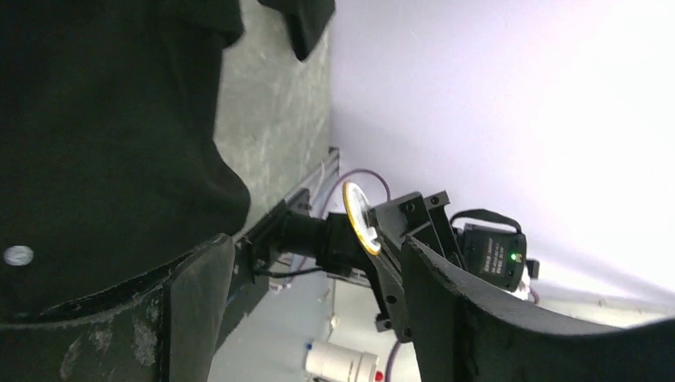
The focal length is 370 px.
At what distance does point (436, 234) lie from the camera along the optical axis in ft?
0.88

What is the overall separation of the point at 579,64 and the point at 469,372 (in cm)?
71.3

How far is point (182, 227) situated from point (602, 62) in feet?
2.26

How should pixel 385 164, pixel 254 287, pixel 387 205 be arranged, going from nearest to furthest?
1. pixel 387 205
2. pixel 254 287
3. pixel 385 164

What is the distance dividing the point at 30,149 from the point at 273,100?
32.2cm

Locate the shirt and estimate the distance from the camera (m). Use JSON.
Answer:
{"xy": [98, 119], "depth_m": 0.229}

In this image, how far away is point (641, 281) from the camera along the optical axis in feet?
2.47

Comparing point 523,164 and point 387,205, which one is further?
point 523,164

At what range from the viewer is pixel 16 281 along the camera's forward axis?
0.21 m

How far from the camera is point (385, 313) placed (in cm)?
28.8

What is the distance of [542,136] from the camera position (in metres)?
0.69

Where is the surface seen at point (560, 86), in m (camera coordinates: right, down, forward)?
(0.387, -0.182, 0.646)

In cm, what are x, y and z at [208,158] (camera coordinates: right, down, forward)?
(-11.8, -3.0, 33.5)

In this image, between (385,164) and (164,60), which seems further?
(385,164)

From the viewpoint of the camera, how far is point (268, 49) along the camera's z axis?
45.5cm

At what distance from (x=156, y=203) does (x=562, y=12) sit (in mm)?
667

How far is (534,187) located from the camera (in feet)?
2.40

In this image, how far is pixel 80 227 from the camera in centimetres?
24.0
